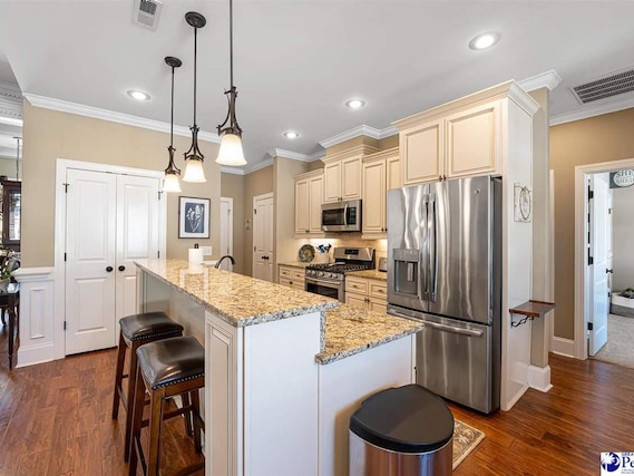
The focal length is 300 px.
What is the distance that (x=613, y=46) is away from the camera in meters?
2.21

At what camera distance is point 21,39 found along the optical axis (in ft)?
7.08

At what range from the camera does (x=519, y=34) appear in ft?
6.81

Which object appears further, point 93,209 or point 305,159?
point 305,159

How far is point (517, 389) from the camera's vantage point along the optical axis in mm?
2485

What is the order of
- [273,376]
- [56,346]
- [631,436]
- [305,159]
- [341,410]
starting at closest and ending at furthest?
1. [273,376]
2. [341,410]
3. [631,436]
4. [56,346]
5. [305,159]

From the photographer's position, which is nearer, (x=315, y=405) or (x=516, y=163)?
(x=315, y=405)

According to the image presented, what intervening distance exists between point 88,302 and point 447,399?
3.79m

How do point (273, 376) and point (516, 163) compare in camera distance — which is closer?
point (273, 376)

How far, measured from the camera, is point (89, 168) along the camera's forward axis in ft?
11.0

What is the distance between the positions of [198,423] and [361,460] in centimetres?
111

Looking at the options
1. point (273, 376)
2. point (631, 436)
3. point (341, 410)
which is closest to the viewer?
point (273, 376)

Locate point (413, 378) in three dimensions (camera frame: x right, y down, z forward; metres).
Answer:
(0.48, 0.69, 1.49)

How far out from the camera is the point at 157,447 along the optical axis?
134 centimetres

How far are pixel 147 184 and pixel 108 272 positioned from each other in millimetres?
1135

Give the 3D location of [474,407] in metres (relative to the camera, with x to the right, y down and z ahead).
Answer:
(1.19, 1.29, 2.29)

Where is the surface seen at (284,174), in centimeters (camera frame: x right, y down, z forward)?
(-56, -109, 513)

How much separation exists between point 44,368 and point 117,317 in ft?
2.48

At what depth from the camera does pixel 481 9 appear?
1.85 m

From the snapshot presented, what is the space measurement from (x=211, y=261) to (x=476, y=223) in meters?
3.26

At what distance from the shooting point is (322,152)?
16.6 feet

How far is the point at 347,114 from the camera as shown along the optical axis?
350 centimetres

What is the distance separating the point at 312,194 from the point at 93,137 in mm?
2866
